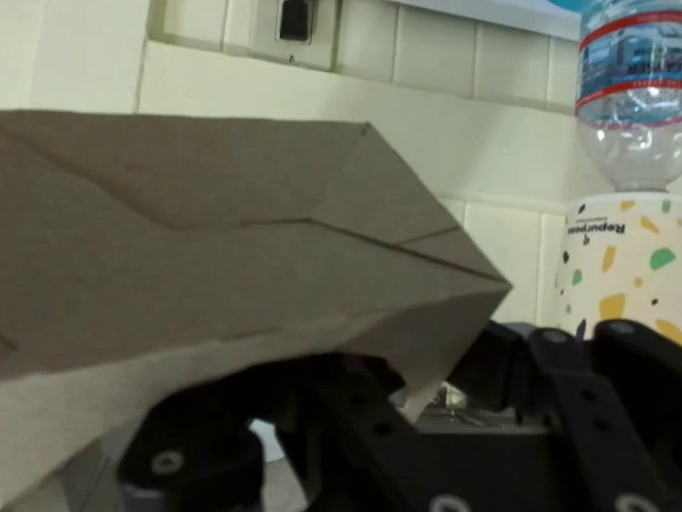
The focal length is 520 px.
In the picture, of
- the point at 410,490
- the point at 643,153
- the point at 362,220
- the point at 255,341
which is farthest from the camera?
the point at 643,153

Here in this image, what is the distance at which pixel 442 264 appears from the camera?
5.14 inches

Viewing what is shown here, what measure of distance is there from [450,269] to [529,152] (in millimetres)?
410

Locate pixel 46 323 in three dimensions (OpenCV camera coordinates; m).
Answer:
(-0.053, 0.012, 0.091)

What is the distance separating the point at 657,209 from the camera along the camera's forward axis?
24.8cm

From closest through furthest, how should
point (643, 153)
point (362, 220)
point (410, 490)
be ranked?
1. point (410, 490)
2. point (362, 220)
3. point (643, 153)

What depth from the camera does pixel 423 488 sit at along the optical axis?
0.08 meters

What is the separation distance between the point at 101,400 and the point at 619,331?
0.12 meters

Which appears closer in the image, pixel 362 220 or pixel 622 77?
pixel 362 220

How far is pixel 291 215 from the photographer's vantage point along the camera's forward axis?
0.429 feet

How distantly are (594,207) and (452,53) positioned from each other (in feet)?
0.96

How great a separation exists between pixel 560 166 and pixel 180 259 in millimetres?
468

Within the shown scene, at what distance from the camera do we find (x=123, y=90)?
1.448 feet

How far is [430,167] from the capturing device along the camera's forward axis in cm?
48.2

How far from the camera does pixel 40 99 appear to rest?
435 mm

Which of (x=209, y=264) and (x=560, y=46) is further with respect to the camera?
(x=560, y=46)

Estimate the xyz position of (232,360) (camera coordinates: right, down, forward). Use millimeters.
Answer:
(-22, 21, 103)

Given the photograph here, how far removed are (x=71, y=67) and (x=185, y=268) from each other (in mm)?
417

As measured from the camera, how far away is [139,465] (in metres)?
0.09

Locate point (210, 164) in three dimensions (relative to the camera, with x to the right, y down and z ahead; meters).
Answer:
(-0.035, -0.024, 0.138)

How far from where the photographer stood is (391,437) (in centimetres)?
8.7

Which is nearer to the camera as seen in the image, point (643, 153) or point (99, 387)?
point (99, 387)
